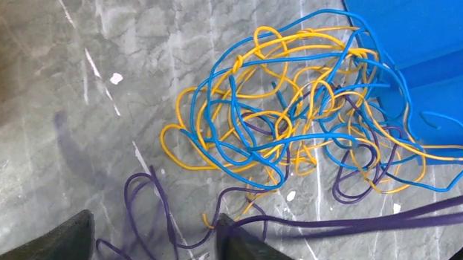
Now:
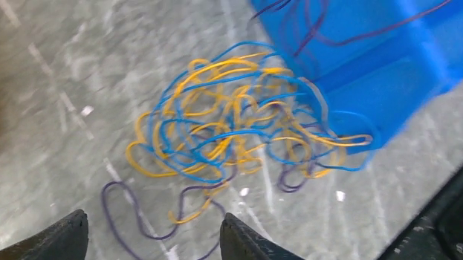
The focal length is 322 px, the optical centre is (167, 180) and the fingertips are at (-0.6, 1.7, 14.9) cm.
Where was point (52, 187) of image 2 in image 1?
[65, 172]
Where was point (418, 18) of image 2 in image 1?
out of view
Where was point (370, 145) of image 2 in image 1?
out of view
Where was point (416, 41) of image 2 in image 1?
out of view
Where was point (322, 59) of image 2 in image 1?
[411, 44]
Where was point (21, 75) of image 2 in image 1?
[36, 22]
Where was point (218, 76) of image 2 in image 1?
[286, 52]
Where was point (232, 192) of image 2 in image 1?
[278, 195]
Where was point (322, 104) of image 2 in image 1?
[408, 101]
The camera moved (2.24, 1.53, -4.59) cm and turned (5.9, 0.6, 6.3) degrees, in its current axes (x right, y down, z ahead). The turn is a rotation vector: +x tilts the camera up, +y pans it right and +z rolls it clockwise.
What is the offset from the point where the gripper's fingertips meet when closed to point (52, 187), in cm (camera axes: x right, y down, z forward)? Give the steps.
In image 1: (65, 172)
Lens distortion: small
With the camera's turn undone = (65, 172) rotated by (-5.9, -0.6, -6.3) degrees = (62, 217)
Disparity in y = 217 - 187 = 30 px
Pixels from centre = 217 - 180 = 37 px
Depth = (focal length * move down - pixels from centre * move ahead) / disparity = (322 * 1.53 - 37 * (-4.59)) / 30 = (492.66 - (-169.83)) / 30 = 662.49 / 30 = 22.1 cm
Right of the camera = (x - centre x) * depth / focal length = (52 - 167) * 22.1 / 322 = -7.9 cm
Down from the camera = (y - centre y) * depth / focal length = (187 - 180) * 22.1 / 322 = 0.5 cm
From the fingertips = (right, down, depth) - fingertips = (-7.9, 0.5, 22.1) - (-0.6, 1.7, 14.9) = (-7.3, -1.2, 7.2) cm
Between the fingers? no
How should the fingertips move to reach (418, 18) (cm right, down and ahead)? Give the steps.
In image 1: out of view, so can't triangulate
Depth: about 19.7 cm
Right of the camera: about 15.6 cm
Down from the camera: about -10.0 cm
From the fingertips = (right, down, depth) - fingertips = (15.6, -10.0, 19.7) - (-0.6, 1.7, 14.9) = (16.2, -11.7, 4.8) cm
Between the fingers? no
